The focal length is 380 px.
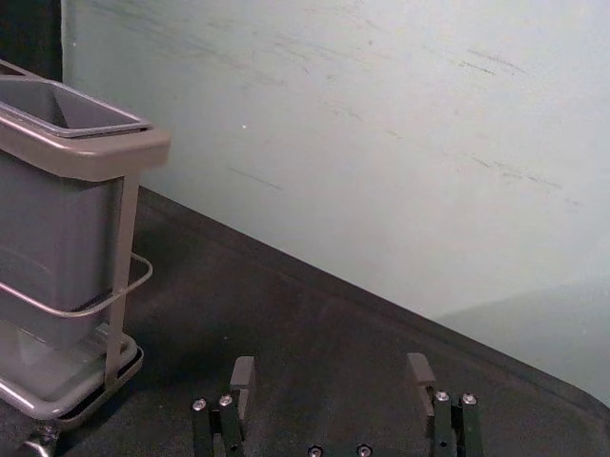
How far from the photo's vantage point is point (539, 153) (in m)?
0.580

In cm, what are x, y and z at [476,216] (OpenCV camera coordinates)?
(29.6, -2.2, 64.5)

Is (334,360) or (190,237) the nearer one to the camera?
(334,360)

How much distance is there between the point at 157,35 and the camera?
709mm

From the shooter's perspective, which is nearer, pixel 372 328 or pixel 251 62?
pixel 372 328

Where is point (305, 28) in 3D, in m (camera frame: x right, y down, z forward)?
(0.002, -0.337, 0.624)

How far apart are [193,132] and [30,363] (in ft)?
2.003

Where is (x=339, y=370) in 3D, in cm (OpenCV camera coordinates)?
(2.9, 11.7, 30.9)

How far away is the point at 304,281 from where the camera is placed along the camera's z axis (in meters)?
0.406

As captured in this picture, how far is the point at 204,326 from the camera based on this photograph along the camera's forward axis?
1.001 ft

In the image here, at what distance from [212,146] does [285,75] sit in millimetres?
208

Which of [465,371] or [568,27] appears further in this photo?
[568,27]

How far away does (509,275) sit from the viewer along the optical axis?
66.2 cm

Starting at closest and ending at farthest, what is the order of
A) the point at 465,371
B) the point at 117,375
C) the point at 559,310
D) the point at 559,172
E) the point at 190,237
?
the point at 117,375 → the point at 465,371 → the point at 190,237 → the point at 559,172 → the point at 559,310

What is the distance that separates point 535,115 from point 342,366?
0.496m

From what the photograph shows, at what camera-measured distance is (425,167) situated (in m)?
0.643

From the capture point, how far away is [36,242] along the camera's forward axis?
166 millimetres

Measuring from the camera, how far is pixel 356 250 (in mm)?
741

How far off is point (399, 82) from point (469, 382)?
1.521 ft

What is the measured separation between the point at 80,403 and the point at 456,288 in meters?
0.641

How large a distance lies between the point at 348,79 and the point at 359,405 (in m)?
0.522

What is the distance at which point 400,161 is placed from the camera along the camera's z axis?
653 mm

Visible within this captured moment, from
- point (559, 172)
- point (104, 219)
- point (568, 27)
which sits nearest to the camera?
point (104, 219)
